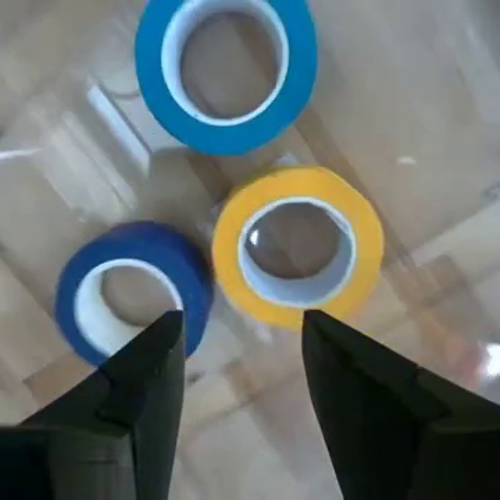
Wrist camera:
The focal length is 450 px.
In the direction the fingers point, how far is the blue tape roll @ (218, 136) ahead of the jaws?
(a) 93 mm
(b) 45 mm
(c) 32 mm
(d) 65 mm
(d)
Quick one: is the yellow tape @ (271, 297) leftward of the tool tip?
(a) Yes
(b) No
(b)
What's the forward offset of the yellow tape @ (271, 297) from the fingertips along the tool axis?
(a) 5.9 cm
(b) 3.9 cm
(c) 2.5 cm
(a)
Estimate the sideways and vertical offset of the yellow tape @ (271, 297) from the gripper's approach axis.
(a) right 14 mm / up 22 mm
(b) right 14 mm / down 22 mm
(b)
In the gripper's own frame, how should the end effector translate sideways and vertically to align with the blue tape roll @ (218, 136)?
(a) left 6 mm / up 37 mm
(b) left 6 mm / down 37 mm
(a)
